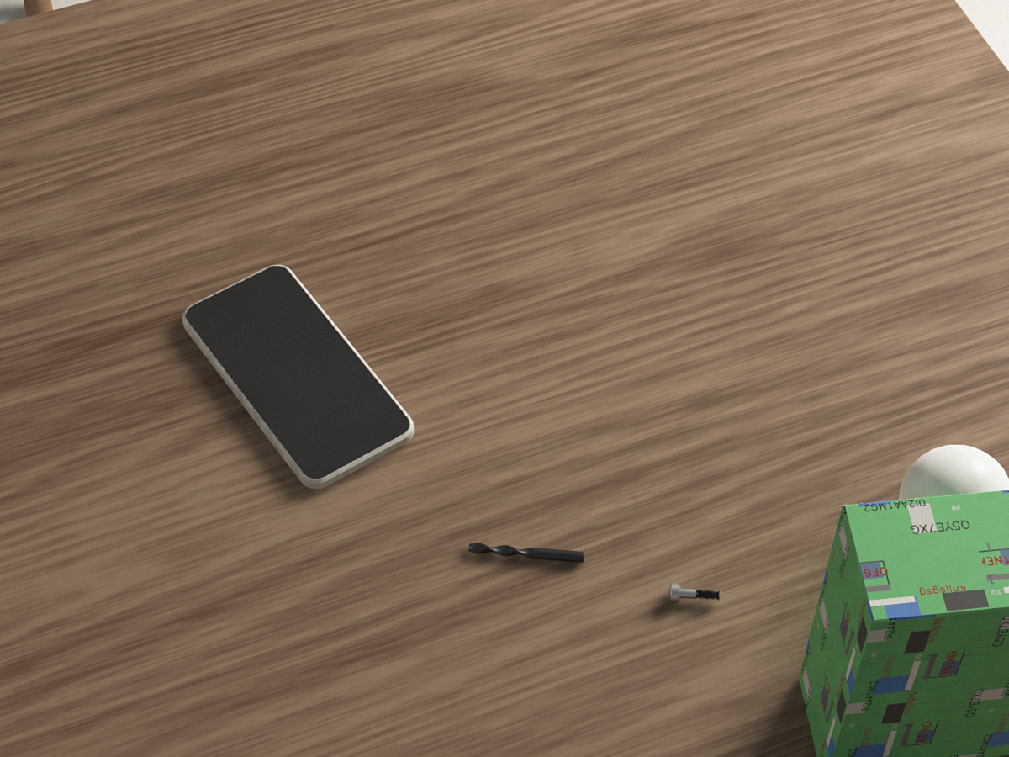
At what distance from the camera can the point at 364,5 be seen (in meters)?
1.372

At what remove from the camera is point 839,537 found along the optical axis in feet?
3.203

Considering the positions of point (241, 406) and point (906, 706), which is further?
point (241, 406)

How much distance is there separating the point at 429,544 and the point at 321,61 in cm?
35.6

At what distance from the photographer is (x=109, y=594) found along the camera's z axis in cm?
111.3

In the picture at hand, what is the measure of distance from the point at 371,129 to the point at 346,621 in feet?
1.109

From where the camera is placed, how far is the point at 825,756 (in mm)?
1045

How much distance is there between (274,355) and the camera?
1196 mm

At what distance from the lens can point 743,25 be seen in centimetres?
136.6

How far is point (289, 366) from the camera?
119.2 centimetres

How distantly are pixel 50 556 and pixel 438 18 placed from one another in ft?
1.447

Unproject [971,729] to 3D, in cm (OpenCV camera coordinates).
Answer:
(21.8, 16.4, 102.4)

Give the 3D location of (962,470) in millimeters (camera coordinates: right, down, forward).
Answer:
(229, 46, 1098)

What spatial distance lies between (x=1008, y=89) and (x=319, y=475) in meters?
0.501

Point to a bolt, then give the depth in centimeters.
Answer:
[690,593], 111.1 centimeters

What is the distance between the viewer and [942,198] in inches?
50.52

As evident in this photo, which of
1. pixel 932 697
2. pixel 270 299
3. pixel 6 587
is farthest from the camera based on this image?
pixel 270 299

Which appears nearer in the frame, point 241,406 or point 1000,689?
point 1000,689
